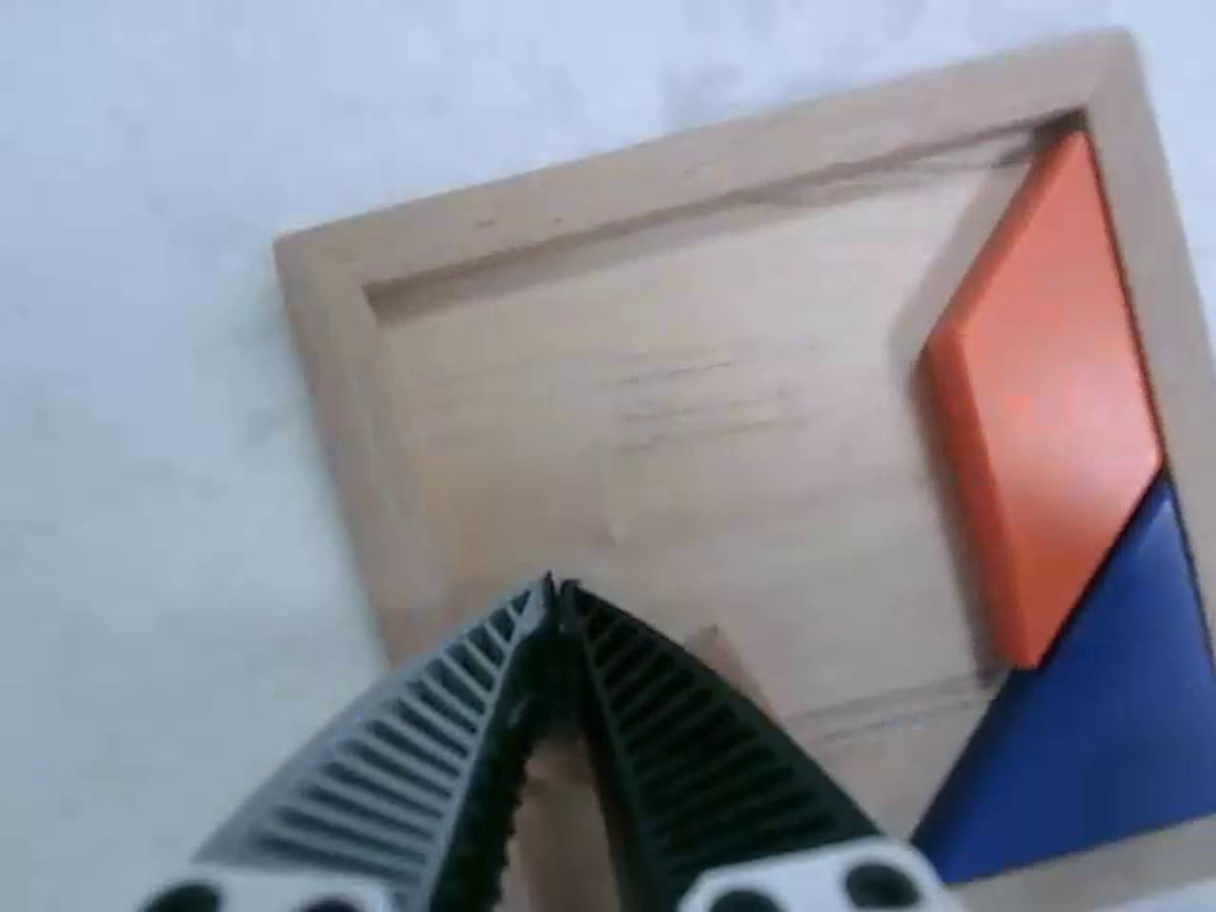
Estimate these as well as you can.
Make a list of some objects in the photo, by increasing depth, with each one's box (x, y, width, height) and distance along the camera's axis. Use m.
blue triangle block: [912, 477, 304, 407], 0.123 m
orange parallelogram block: [927, 131, 234, 536], 0.123 m
wooden puzzle tray: [276, 34, 940, 874], 0.128 m

